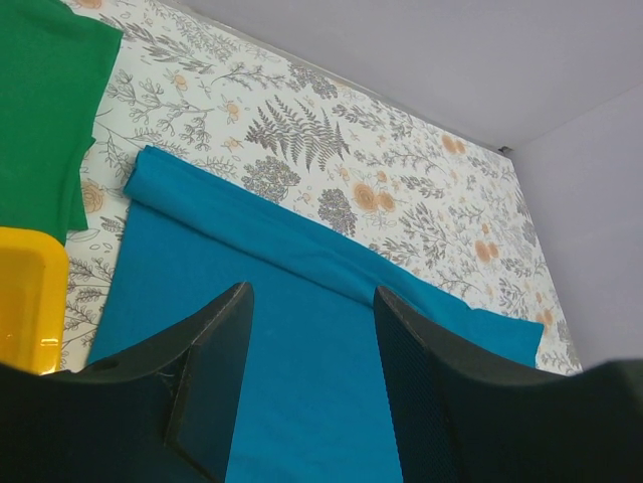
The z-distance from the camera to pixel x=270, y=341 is 35 centimeters.
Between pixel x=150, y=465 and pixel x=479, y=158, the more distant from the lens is pixel x=479, y=158.
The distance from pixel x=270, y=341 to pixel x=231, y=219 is 12 centimeters.
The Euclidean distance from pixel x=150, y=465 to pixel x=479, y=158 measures 81 centimeters.
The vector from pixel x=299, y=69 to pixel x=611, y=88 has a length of 61 centimeters.
